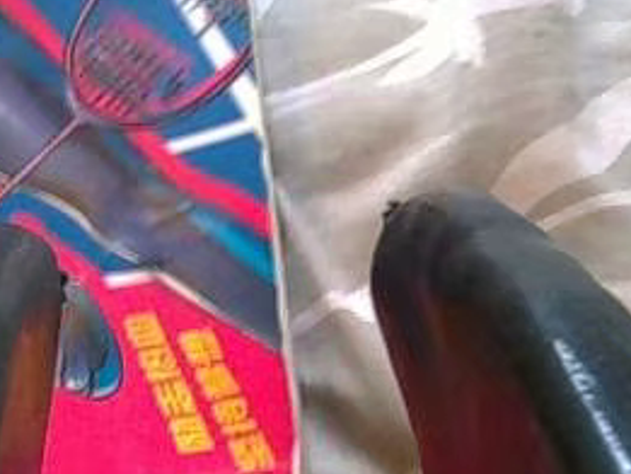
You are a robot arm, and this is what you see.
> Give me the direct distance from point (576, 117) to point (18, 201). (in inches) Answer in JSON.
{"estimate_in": 4.3}
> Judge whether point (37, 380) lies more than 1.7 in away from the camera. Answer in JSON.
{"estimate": true}
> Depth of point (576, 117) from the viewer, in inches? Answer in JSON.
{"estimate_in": 7.7}
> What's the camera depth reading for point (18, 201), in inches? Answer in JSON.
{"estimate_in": 7.4}
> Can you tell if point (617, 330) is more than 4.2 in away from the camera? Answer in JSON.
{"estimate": false}
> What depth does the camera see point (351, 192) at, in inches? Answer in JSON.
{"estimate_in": 7.5}
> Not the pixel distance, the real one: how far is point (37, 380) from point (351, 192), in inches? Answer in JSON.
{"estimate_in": 4.5}
